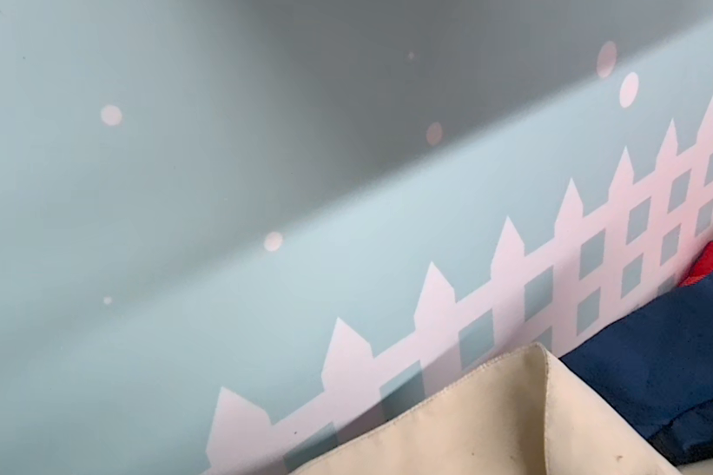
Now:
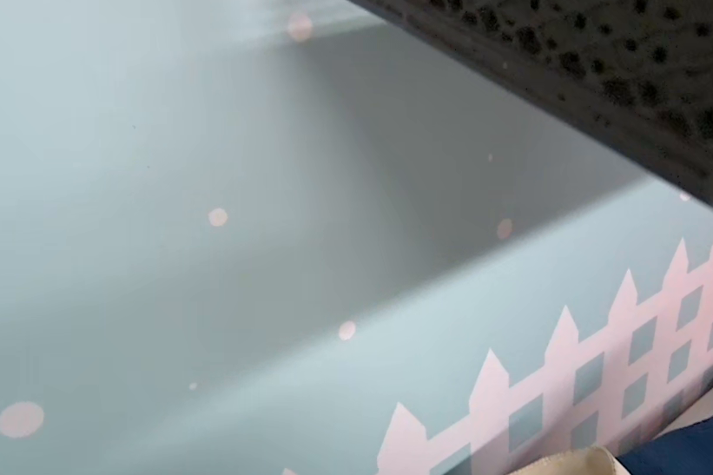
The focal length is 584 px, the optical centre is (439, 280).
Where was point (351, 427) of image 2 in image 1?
[289, 344]
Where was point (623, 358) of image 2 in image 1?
[573, 272]
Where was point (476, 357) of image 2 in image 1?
[417, 270]
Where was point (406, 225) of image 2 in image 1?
[326, 128]
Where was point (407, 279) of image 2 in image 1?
[333, 186]
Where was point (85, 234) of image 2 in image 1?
out of view
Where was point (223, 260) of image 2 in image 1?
[123, 163]
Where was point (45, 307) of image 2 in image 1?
out of view
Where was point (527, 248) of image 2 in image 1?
[461, 155]
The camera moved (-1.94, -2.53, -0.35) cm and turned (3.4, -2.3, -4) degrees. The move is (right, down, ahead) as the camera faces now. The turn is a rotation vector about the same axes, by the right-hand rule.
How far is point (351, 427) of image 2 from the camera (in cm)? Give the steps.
Match in image 1: (289, 344)
Lens distortion: small, but non-square pixels can throw off triangulation
Depth by eye ≈ 27.5 cm
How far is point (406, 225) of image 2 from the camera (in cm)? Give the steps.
Match in image 1: (326, 128)
Lens distortion: small, but non-square pixels can throw off triangulation
Depth by eye ≈ 25.2 cm
